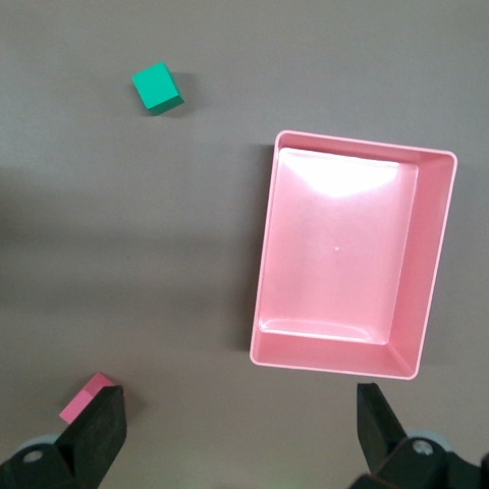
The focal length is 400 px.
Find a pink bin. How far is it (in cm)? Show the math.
Location: (359, 208)
Edge pixels: (263, 246), (436, 268)
Size in pixels = √((436 - 263)² + (268 - 246)²) = 174 px
True size ≈ 25.5 cm
Depth = focal length × true size / size in pixels = 400 × 25.5 / 174 = 58.6 cm
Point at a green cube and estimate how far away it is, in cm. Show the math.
Location: (155, 84)
Edge pixels: (141, 97), (174, 81)
Size in pixels = √((174 - 141)² + (97 - 81)²) = 37 px
True size ≈ 5.1 cm
Depth = focal length × true size / size in pixels = 400 × 5.1 / 37 = 55.1 cm
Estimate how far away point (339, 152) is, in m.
0.589
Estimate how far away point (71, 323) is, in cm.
64.0
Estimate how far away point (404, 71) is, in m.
0.590
